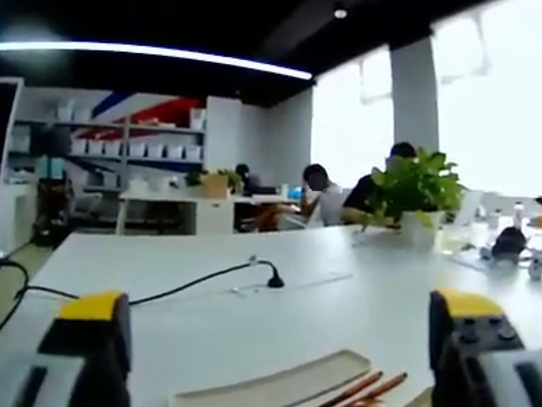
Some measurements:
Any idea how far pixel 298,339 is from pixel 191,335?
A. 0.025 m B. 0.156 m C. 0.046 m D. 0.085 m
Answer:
B
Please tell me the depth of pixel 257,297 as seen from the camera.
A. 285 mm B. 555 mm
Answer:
B
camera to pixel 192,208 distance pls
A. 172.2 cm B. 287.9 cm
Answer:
B
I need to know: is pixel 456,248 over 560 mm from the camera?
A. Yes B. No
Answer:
A
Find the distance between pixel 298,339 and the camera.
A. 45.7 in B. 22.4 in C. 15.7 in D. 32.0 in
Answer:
C
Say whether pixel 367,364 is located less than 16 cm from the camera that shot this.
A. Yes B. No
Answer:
B
